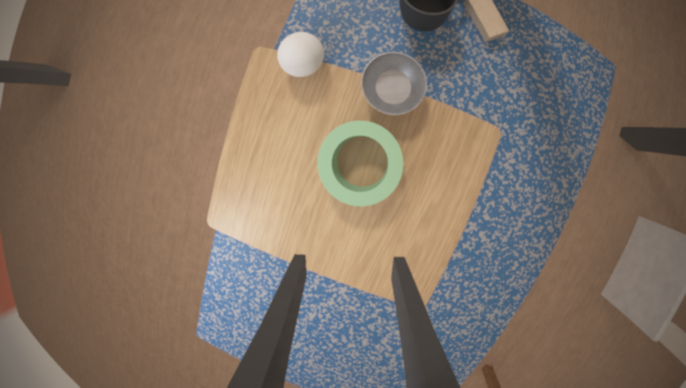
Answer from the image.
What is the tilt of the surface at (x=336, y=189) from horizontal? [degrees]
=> 1°
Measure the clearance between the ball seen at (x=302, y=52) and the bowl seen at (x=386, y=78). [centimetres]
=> 6 centimeters
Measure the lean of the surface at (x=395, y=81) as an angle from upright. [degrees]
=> 90°
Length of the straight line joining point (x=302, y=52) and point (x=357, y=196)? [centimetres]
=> 21 centimeters
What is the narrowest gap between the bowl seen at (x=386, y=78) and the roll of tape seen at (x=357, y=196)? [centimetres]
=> 2 centimeters
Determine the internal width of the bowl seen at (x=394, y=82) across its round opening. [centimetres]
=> 9 centimeters
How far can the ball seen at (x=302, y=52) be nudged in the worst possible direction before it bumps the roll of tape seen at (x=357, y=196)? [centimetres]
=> 9 centimeters
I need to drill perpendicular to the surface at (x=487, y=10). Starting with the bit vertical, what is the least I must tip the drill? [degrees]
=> 0°
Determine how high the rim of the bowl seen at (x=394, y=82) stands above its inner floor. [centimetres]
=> 3 centimeters
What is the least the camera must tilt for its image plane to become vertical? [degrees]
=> 77°
